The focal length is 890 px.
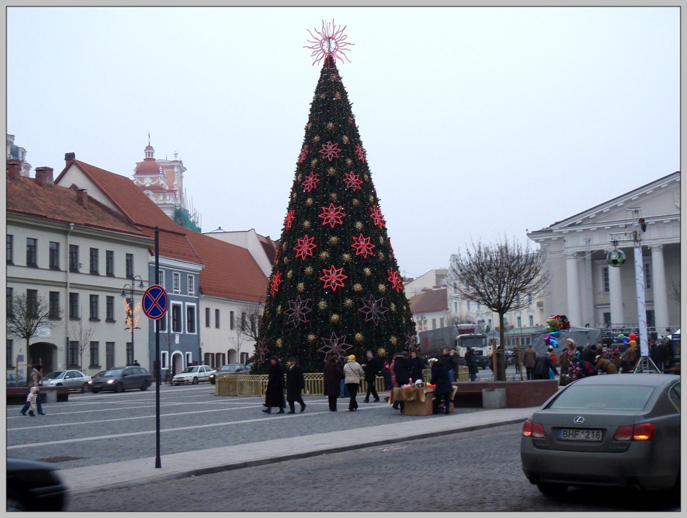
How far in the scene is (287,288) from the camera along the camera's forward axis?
33.1 metres

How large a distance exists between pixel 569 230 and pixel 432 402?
57.2 meters

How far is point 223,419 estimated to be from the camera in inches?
916

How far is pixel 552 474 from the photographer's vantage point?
946 centimetres

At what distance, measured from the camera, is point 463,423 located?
1997cm

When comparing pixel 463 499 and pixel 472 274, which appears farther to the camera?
pixel 472 274

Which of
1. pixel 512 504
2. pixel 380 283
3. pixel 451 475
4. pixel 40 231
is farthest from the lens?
pixel 40 231

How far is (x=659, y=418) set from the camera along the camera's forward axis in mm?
9211

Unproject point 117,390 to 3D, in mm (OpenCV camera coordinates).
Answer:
(-12262, 7149, 48531)

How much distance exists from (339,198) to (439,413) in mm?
11955

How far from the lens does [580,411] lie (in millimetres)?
9602

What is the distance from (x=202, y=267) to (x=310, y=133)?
4231cm

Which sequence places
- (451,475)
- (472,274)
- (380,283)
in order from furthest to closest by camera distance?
(472,274)
(380,283)
(451,475)

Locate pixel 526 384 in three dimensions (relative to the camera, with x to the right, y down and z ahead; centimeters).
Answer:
(499, 342, 2444)

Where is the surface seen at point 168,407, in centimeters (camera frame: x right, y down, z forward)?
(-587, 498, 3003)

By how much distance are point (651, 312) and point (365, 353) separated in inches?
1952

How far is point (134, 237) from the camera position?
207ft

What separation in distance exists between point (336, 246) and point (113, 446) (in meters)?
16.7

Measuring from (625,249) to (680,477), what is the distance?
68.8 metres

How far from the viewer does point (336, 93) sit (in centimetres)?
3422

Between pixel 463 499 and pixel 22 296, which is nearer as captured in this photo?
pixel 463 499

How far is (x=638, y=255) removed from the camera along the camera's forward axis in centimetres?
3288

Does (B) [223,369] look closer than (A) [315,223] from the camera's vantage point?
No
